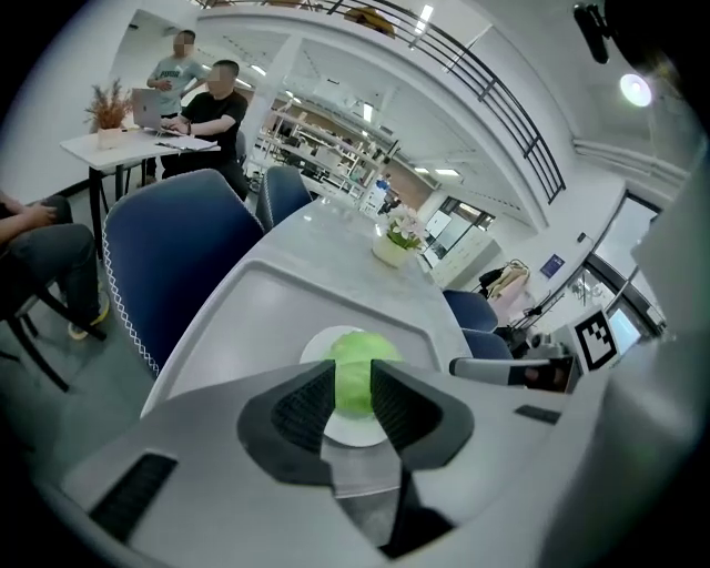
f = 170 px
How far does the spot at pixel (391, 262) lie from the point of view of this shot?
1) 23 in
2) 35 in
1
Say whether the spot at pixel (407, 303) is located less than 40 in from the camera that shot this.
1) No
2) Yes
2
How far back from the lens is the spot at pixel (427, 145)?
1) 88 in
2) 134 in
2
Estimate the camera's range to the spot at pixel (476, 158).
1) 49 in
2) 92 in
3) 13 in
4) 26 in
2
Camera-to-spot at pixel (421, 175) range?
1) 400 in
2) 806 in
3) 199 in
3
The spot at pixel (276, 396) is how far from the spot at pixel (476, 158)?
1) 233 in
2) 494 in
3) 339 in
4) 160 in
4
